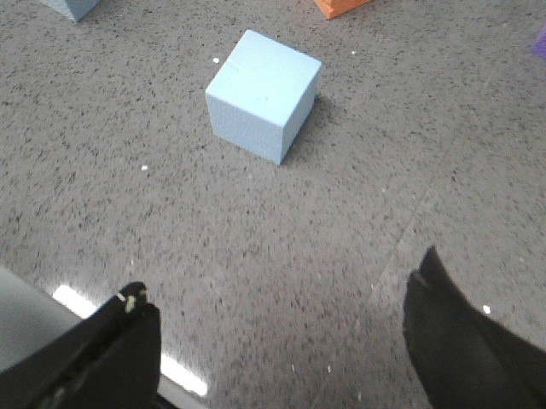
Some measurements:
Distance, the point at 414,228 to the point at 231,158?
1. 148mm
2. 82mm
1. 148mm
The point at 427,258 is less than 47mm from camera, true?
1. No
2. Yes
1. No
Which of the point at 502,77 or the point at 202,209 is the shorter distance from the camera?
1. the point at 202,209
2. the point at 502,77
1. the point at 202,209
